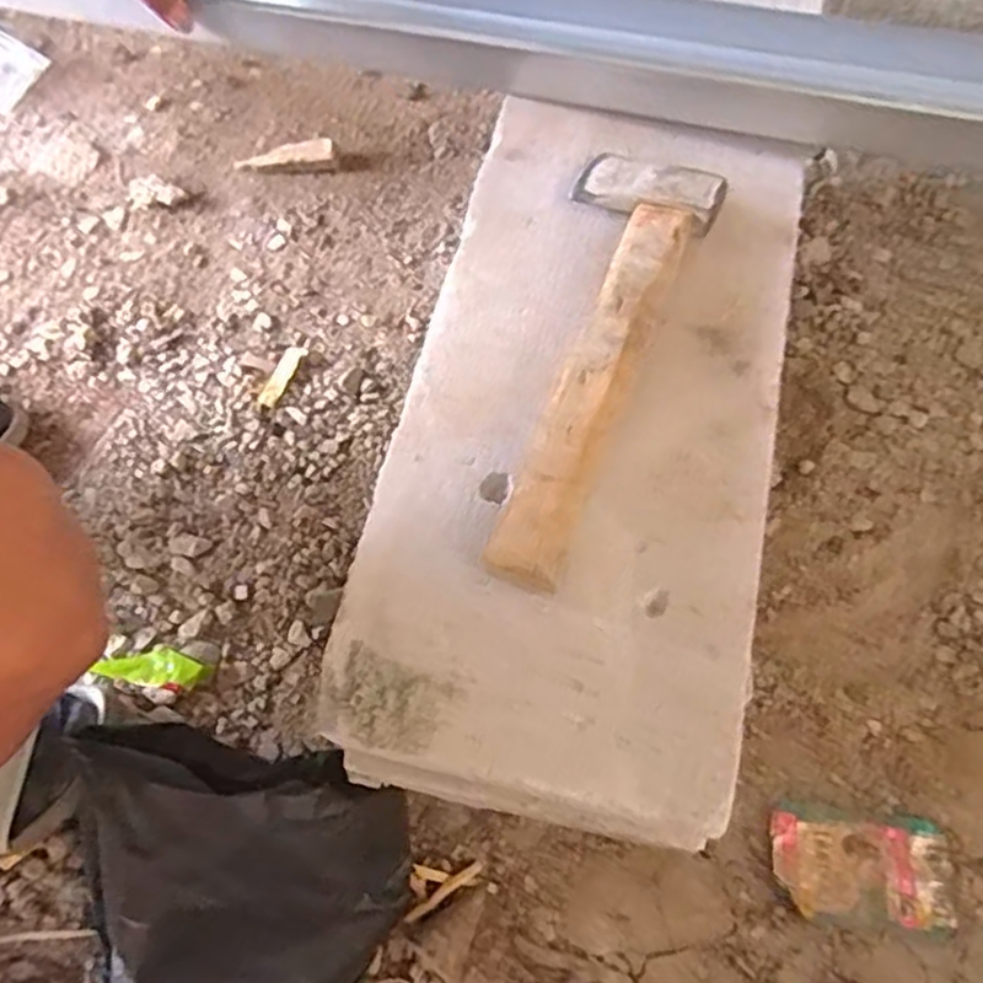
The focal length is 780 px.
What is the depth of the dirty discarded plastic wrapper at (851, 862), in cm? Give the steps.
Edges: (770, 860), (952, 877)
Physical span across the view ≈ 12.1 cm
Span in pixels = √((952 - 770)² + (877 - 860)²) = 183 px
Depth = focal length · physical span / span in pixels = 780 · 12.1 / 183 = 51.6 cm
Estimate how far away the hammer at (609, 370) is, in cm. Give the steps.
Edges: (663, 166), (489, 571)
Physical span across the view ≈ 23.6 cm
Span in pixels = √((663 - 489)² + (571 - 166)²) = 441 px
Depth = focal length · physical span / span in pixels = 780 · 23.6 / 441 = 41.7 cm
